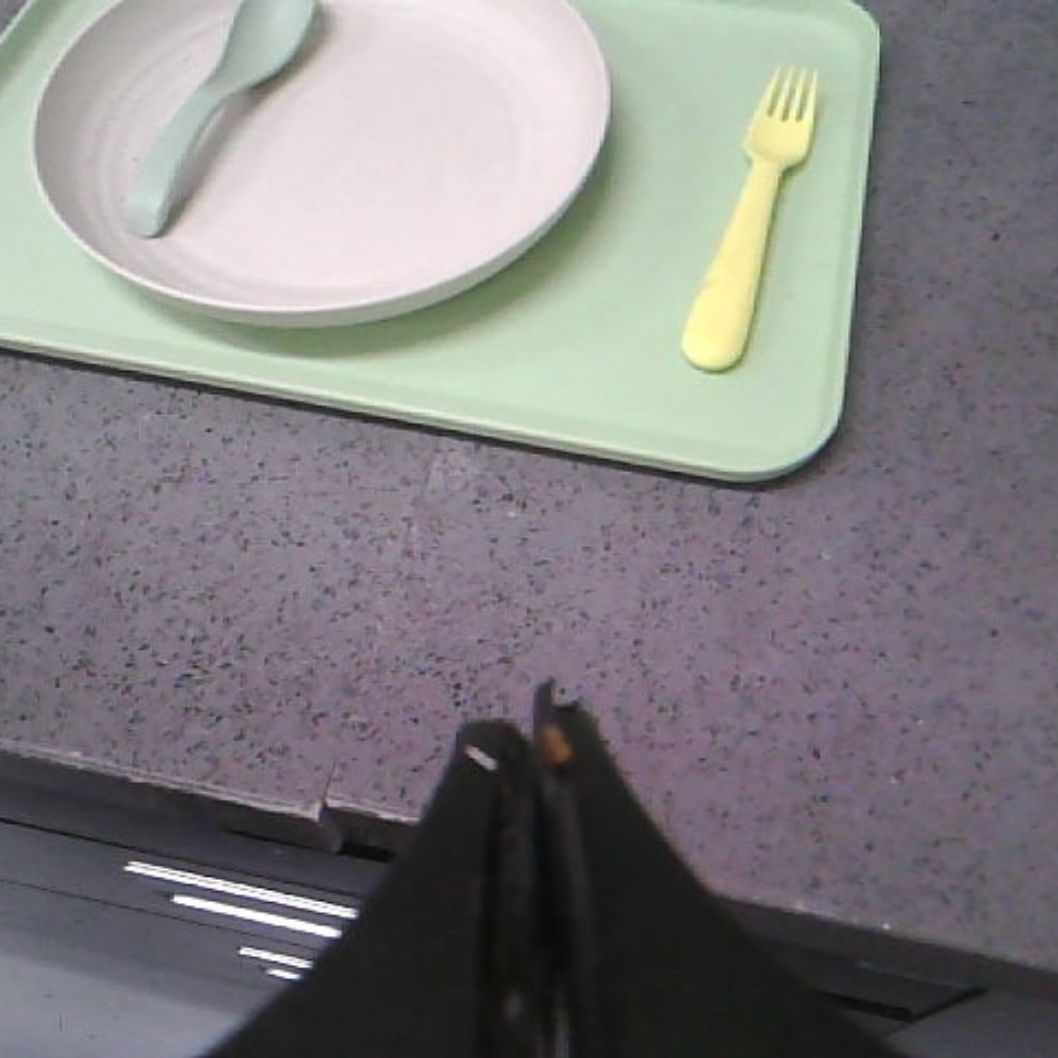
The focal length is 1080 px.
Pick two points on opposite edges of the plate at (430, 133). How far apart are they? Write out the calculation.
Real size ≈ 20.9 cm
Opposite edges: (36, 163), (591, 163)
Apparent size = 591 - 36 = 555 px
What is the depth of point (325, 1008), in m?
0.065
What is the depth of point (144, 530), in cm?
35.8
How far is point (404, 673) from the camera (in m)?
0.328
